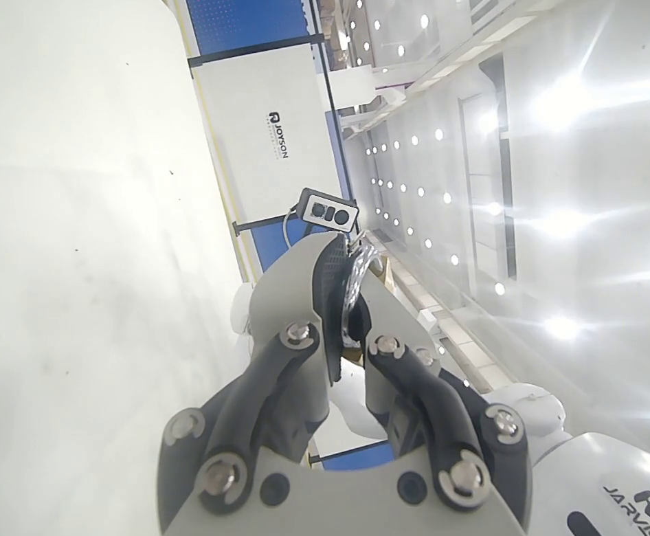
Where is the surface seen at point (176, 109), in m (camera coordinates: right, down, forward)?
(-0.233, -0.249, 0.526)

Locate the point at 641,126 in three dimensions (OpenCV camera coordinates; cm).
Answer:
(315.1, -142.0, 284.3)

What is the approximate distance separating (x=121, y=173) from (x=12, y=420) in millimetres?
236

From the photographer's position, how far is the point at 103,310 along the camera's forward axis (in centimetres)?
27.1

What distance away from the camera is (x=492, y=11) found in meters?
3.742

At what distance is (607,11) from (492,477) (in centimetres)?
467.2

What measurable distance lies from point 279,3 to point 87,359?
9.835ft

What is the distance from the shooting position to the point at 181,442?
0.075 meters

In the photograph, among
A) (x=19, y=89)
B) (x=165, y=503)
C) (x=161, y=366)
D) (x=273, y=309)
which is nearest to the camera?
(x=165, y=503)

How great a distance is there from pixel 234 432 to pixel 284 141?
288.1 centimetres

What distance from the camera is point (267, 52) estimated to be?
2521 mm

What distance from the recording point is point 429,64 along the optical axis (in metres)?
5.236

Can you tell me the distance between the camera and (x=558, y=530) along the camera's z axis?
1.114ft

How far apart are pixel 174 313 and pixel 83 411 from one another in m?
0.166

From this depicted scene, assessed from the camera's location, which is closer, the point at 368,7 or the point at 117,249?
the point at 117,249

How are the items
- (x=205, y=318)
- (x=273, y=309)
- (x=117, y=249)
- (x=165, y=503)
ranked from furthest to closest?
(x=205, y=318), (x=117, y=249), (x=273, y=309), (x=165, y=503)

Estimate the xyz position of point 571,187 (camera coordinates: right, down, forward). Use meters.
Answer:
(3.042, -0.991, 3.733)

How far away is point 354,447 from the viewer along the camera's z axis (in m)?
3.900

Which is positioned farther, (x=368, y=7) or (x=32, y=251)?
(x=368, y=7)

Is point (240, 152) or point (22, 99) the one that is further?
point (240, 152)

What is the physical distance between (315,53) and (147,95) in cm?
255.9

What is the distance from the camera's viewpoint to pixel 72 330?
235 mm

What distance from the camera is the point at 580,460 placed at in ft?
1.301
